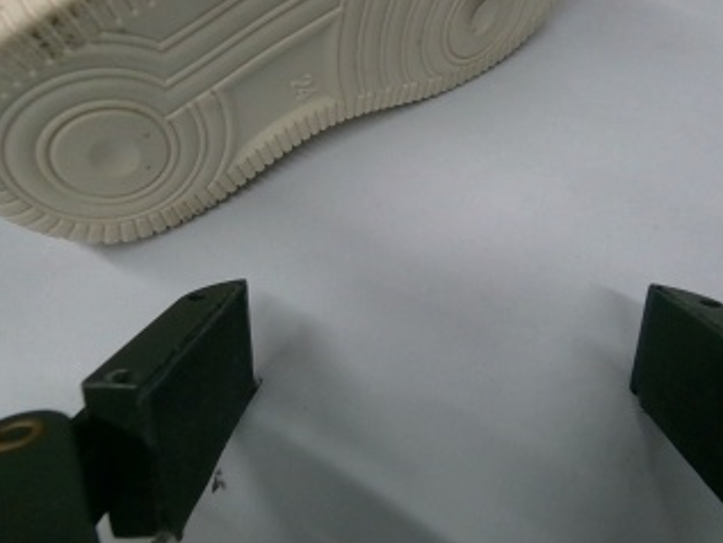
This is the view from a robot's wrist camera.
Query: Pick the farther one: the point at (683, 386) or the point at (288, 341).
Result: the point at (288, 341)
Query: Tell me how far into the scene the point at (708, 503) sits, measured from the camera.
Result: 0.084m
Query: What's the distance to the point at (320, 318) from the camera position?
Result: 0.108m
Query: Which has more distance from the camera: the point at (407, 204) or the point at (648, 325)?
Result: the point at (407, 204)
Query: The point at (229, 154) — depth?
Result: 0.112m
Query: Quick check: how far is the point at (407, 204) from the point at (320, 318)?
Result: 0.035m
